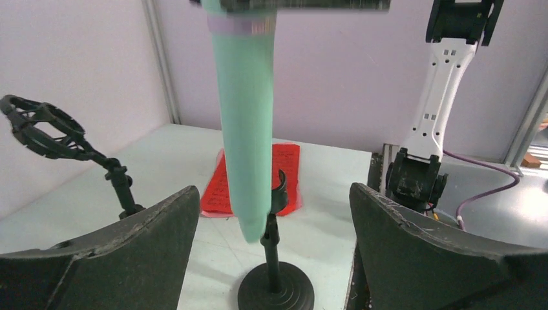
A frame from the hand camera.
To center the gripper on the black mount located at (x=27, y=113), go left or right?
Left, I think.
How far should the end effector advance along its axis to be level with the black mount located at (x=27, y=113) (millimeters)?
I'd say 146 mm.
